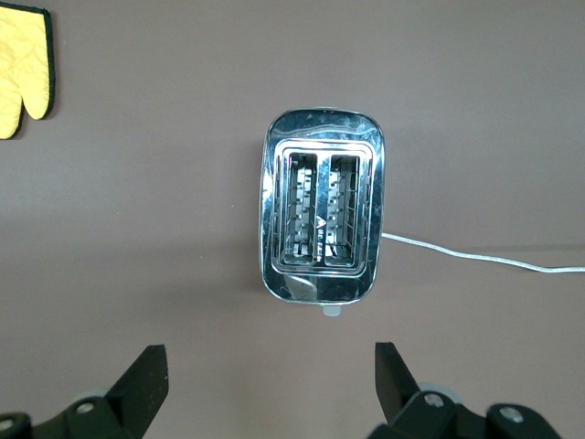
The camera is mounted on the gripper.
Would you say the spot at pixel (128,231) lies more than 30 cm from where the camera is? Yep
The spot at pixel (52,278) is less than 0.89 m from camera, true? Yep
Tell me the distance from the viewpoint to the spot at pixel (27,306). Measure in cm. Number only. 65.3
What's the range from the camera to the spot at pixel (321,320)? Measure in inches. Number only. 25.2
